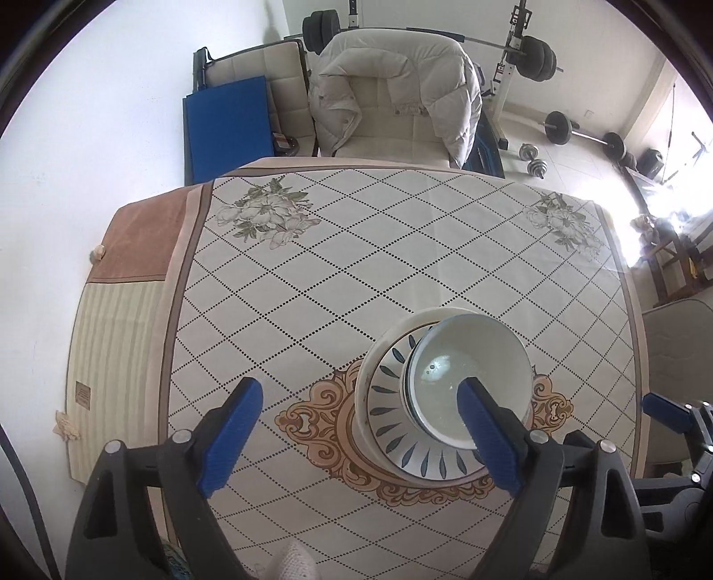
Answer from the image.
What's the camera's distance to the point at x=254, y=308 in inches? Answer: 14.5in
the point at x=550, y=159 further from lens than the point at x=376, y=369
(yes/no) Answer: yes
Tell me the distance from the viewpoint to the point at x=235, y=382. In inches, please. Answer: 13.1in
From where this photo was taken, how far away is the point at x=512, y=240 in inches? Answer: 15.0in
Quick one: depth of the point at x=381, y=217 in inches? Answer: 15.9in
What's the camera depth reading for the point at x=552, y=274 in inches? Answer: 14.1in
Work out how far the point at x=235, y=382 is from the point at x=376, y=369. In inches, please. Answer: 7.7in
